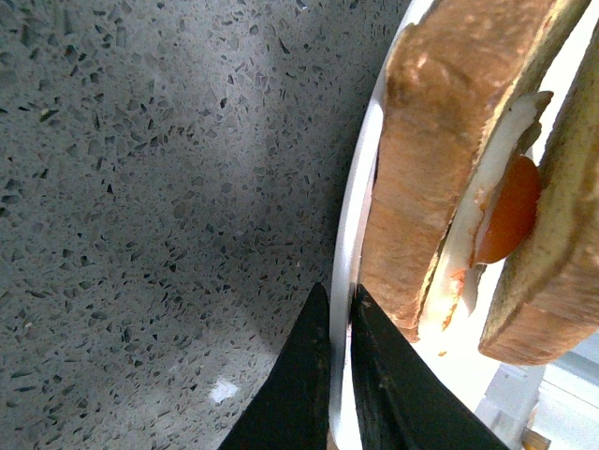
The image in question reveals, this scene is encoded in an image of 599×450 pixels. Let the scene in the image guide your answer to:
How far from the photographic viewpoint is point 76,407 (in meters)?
0.086

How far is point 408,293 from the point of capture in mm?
107

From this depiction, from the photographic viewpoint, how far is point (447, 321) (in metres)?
0.123

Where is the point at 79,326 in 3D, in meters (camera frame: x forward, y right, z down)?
(0.081, -0.048, 0.021)

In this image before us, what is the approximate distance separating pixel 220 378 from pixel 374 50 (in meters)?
0.113

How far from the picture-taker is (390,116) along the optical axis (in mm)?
75

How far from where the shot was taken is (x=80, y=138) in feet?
0.227

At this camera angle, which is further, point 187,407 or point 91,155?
point 187,407

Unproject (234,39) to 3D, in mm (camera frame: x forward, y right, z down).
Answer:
(84, -15, -43)

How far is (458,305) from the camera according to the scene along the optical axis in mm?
121

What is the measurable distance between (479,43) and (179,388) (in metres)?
0.111

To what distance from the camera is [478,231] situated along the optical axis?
10.2 cm

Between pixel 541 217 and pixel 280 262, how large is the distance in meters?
0.071

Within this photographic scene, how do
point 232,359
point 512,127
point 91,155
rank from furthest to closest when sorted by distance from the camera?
point 232,359 → point 512,127 → point 91,155

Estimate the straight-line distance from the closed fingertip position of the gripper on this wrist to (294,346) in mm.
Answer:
30

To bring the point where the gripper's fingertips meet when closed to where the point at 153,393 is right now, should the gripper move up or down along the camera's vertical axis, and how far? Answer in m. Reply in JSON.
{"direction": "down", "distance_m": 0.026}

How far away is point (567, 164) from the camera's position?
0.079 meters

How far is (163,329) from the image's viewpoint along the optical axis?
97 millimetres

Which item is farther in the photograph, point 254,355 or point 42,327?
point 254,355

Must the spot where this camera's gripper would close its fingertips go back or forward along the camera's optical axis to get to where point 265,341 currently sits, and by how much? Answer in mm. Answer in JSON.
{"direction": "forward", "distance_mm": 24}

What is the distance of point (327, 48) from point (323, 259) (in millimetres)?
66

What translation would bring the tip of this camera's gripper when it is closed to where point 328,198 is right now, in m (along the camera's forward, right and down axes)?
(0.020, -0.001, -0.029)

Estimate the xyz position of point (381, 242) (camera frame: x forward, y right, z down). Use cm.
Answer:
(10.0, 2.2, 0.3)

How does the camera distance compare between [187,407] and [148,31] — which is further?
[187,407]

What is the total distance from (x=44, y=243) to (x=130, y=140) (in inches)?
1.01

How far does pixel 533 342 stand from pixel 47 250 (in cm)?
12.3

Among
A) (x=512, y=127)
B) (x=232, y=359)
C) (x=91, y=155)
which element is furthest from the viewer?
(x=232, y=359)
